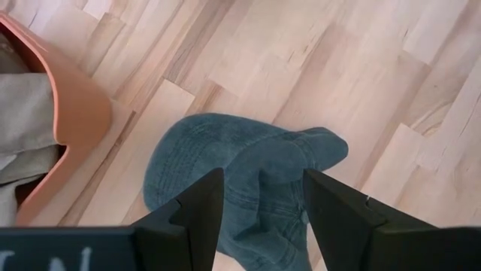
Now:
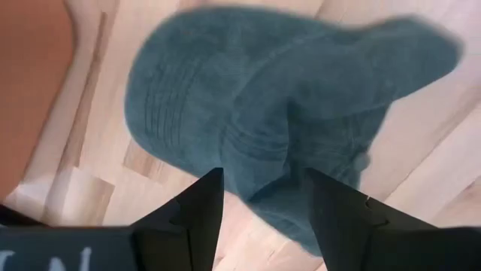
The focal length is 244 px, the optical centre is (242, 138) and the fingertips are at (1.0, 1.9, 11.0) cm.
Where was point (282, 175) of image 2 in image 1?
[255, 222]
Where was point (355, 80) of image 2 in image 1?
[297, 160]
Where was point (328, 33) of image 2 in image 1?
[279, 133]
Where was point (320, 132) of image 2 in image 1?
[278, 195]
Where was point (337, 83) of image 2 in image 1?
[287, 162]
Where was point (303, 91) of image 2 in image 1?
[268, 164]
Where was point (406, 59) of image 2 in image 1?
[322, 149]
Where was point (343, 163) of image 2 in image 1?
[294, 218]
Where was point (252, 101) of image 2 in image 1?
[237, 170]
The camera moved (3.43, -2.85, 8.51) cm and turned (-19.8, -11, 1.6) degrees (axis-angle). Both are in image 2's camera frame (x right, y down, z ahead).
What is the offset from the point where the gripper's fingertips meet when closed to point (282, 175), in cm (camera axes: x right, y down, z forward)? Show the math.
Match in image 1: (255, 222)
Lens distortion: small
Without the rotation = (255, 222) rotated by (19.8, 11, -1.6) degrees = (303, 134)
Shift in y = 134 - 175 = -41 px
Pixels from centre = 134 - 138 = -4 px
Depth = (focal length * move down - pixels from centre * move ahead) / shift = (244 * (-2.85) - (-4) * 8.51) / (-41) = (-695.4 - (-34.04)) / (-41) = -661.36 / (-41) = 16.1 cm
Right of the camera = (x - centre x) * depth / focal length = (282 - 242) * 16.1 / 244 = 2.6 cm
Down from the camera = (y - centre y) * depth / focal length = (175 - 138) * 16.1 / 244 = 2.4 cm
From the fingertips = (right, down, depth) - fingertips = (2.6, 2.4, 16.1) - (1.0, 1.9, 11.0) = (1.6, 0.5, 5.1) cm
Would the fingertips close on that exact spot? no
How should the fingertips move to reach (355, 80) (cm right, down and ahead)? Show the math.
Match in image 1: (297, 160)
Lens distortion: small, but there's too little parallax to triangulate reliably
Estimated depth ~ 13.8 cm
Right of the camera = (x - centre x) * depth / focal length = (355 - 242) * 13.8 / 244 = 6.4 cm
Down from the camera = (y - centre y) * depth / focal length = (80 - 138) * 13.8 / 244 = -3.3 cm
From the fingertips = (right, down, depth) - fingertips = (6.4, -3.3, 13.8) - (1.0, 1.9, 11.0) = (5.4, -5.2, 2.8) cm
Would the fingertips close on that exact spot? no
